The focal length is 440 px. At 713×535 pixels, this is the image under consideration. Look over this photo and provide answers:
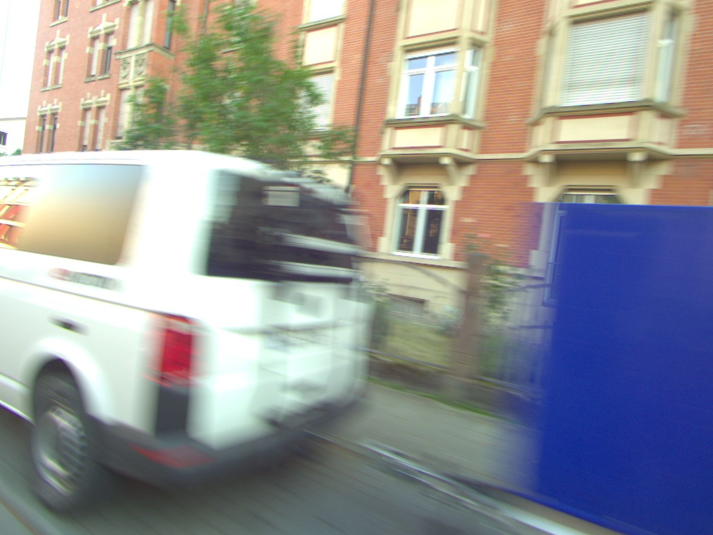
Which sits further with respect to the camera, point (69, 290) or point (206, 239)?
point (69, 290)

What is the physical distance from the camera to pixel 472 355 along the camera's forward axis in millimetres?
4955

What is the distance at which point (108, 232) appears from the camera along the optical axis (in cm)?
232

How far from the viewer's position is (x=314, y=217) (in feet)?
10.1

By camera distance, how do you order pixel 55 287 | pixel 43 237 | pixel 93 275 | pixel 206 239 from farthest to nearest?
1. pixel 43 237
2. pixel 55 287
3. pixel 93 275
4. pixel 206 239

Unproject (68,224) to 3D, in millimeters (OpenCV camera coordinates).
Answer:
(-1699, -241, 2706)

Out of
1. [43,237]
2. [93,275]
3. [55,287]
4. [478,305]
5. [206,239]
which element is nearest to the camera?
[206,239]

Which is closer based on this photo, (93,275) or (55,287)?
(93,275)

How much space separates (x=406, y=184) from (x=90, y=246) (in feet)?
35.4

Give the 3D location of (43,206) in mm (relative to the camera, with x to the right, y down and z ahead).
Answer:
(-1956, -364, 2881)

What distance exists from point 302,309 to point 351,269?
48 cm

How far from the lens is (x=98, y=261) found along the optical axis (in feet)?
7.86

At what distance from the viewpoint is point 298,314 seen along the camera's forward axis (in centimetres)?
261

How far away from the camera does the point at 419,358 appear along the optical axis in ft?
21.9

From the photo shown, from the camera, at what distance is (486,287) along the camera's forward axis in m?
5.10

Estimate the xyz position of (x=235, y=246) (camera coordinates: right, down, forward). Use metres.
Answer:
(-0.63, -0.11, 2.36)

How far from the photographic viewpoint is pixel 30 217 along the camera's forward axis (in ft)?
9.85

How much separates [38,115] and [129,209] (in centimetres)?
3051

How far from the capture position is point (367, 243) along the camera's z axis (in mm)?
2882

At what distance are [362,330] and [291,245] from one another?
3.80 ft

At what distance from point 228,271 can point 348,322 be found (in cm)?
100

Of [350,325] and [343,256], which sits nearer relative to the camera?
[343,256]

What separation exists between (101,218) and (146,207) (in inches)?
15.9
